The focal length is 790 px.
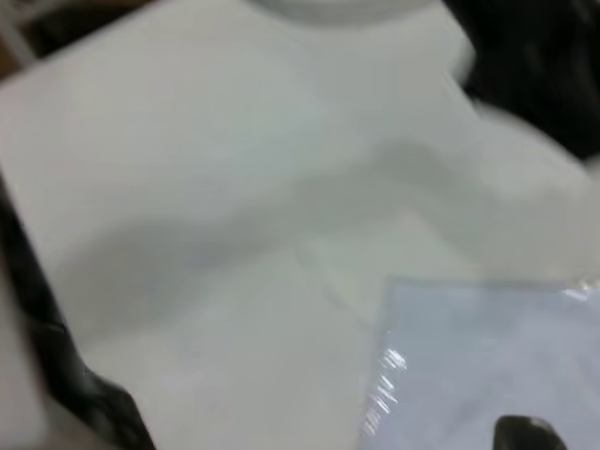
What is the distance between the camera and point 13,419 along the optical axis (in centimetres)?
93.4

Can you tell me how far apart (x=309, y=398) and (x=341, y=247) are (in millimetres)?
139

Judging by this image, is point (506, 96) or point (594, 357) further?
point (594, 357)

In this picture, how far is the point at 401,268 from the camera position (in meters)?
0.668

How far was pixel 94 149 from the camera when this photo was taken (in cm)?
83.6

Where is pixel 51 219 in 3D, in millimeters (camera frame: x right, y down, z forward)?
(-247, -6, 797)

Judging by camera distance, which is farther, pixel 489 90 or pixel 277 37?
pixel 277 37

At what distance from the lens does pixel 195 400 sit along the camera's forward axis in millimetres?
648

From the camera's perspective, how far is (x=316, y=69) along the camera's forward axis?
0.818m

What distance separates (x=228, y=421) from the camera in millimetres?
632

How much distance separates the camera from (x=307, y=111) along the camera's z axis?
79.0 cm

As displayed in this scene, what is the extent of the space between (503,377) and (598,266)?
0.119m

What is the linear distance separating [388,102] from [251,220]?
0.177 m

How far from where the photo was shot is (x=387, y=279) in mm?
666

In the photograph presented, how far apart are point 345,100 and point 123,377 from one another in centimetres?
33.8

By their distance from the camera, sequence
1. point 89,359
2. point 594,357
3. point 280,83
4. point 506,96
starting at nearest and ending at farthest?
point 506,96
point 594,357
point 89,359
point 280,83

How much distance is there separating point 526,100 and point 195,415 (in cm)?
37.2

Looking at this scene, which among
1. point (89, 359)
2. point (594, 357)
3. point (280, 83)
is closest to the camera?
point (594, 357)

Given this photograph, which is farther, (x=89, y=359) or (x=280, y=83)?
(x=280, y=83)

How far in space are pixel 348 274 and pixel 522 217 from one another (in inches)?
6.01

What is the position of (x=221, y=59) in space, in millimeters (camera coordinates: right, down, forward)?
(-84, -177, 863)

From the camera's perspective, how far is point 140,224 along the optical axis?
0.764m

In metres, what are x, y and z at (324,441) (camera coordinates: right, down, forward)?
(0.019, 0.166, 0.604)
